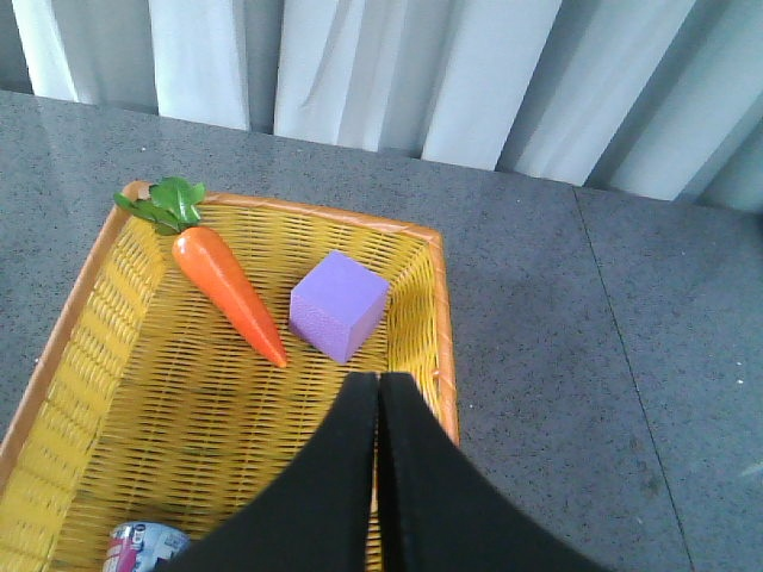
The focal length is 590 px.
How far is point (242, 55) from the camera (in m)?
0.619
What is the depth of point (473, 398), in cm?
52.8
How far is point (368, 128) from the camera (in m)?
0.698
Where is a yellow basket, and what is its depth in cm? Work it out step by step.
Location: (152, 417)
Edge pixels: (26, 392), (452, 359)
Apparent span = √((452 - 26)² + (392 - 359)²) = 427 px
Physical span ≈ 29.5 cm
Depth = focal length × physical span / apparent span = 590 × 29.5 / 427 = 40.8 cm
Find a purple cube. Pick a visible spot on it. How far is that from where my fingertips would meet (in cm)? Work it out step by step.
Where the fingertips would meet: at (392, 433), depth ≈ 11.7 cm
Purple cube: at (340, 298), depth ≈ 47.8 cm
Forward = object depth - fingertip depth = 47.8 - 11.7 = 36.1 cm
Right of the fingertips ≈ -3.3 cm
Down from the fingertips ≈ -1.0 cm
Straight-line distance = √(forward² + right² + down²) = √(36.1² + (-3.3)² + (-1.0)²) = 36.3 cm
